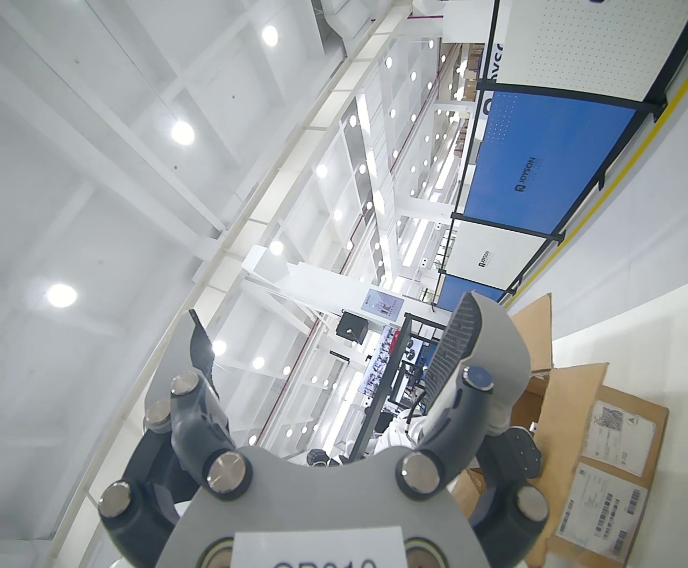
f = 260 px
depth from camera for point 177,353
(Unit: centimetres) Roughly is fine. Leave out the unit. 9
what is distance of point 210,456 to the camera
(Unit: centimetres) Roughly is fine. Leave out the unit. 6
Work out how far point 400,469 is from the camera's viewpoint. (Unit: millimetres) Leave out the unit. 56
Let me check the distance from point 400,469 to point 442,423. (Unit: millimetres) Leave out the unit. 18
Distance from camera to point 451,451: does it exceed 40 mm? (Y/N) Y
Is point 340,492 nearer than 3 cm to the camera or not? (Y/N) N
